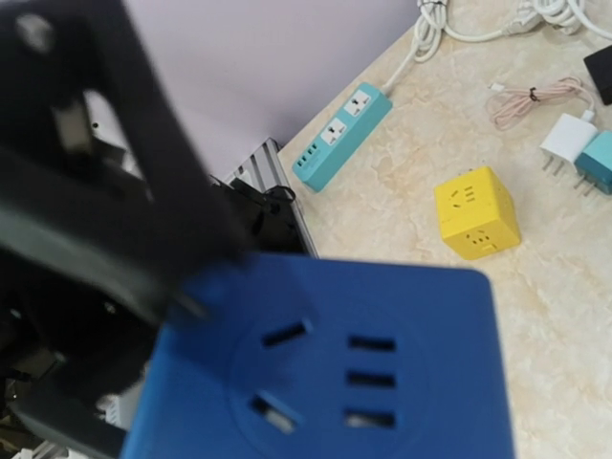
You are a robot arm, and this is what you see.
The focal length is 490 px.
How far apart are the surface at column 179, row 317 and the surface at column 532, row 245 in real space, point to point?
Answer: approximately 420 mm
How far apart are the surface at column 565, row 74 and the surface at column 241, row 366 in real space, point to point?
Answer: approximately 526 mm
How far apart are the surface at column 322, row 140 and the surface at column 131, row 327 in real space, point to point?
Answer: approximately 528 mm
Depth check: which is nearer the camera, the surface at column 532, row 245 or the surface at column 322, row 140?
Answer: the surface at column 532, row 245
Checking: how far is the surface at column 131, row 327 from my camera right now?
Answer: approximately 156 mm
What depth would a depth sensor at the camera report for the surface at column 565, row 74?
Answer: approximately 471 mm
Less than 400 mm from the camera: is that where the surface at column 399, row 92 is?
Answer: no
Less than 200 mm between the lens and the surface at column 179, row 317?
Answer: yes
